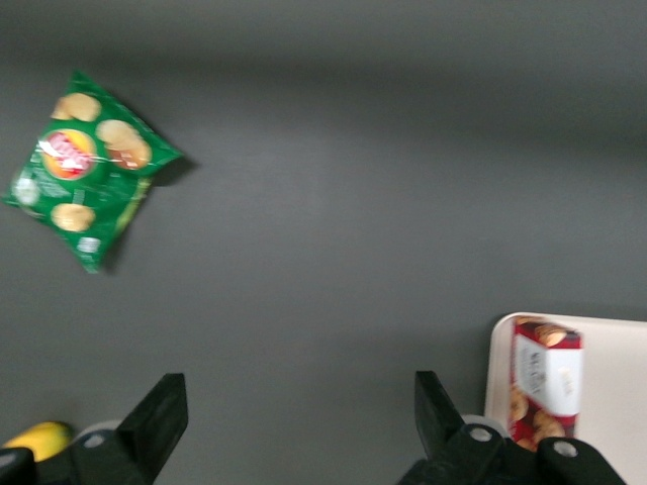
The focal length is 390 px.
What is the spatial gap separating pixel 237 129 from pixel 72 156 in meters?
0.21

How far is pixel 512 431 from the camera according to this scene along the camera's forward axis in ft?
1.67

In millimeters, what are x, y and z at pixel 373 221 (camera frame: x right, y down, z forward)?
(62, -34, 513)

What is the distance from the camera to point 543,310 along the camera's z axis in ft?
1.67

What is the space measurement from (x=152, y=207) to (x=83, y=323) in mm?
182

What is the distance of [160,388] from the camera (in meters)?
0.13

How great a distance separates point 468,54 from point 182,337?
1.736ft

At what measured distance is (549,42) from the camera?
503 millimetres

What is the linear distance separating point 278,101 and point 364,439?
46.3cm

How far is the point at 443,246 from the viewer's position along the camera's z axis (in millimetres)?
512

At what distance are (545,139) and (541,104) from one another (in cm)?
4.6

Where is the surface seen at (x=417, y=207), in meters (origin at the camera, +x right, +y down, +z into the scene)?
(0.118, -0.052, 0.512)

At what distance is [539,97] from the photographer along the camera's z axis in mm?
505

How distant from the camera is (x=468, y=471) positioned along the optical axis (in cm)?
8.7

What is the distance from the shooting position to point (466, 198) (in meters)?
0.51

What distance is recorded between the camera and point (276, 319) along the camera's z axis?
524 millimetres

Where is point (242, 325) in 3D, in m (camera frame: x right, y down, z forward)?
(-0.111, 0.103, 0.519)

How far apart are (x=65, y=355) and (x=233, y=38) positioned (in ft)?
1.56
